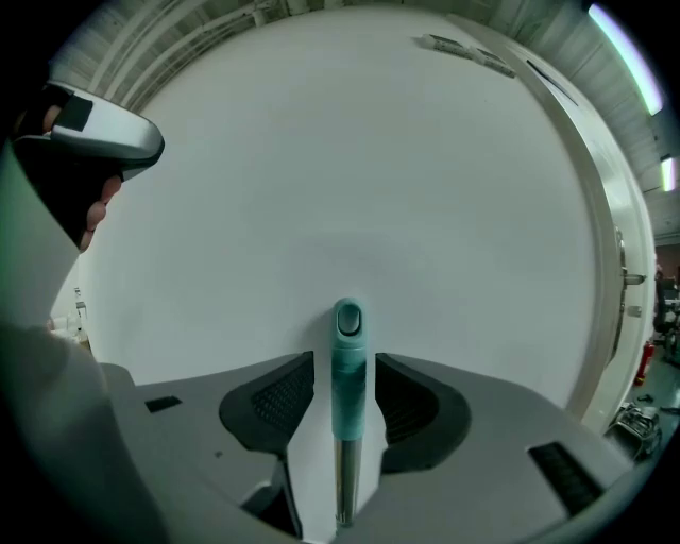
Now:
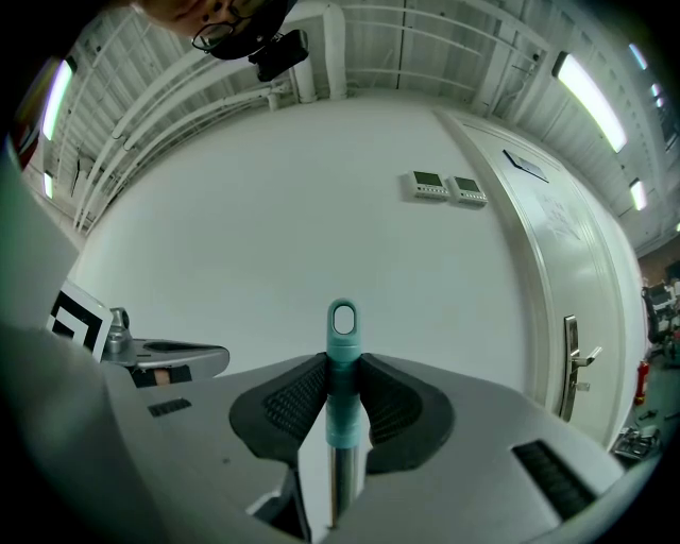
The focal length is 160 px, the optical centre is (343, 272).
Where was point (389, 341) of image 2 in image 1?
[441, 143]
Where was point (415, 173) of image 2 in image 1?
[432, 35]
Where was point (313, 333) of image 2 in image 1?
[315, 136]
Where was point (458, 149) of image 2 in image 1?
out of view
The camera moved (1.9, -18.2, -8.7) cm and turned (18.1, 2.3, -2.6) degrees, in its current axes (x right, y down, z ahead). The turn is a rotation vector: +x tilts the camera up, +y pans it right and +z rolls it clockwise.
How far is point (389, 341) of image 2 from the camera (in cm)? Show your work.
Same point in image 1: (441, 143)
Lens distortion: too large to triangulate
Estimated depth: about 23.3 cm
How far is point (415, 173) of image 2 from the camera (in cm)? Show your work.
Same point in image 1: (432, 35)
Lens distortion: too large to triangulate
Estimated depth: about 33.8 cm
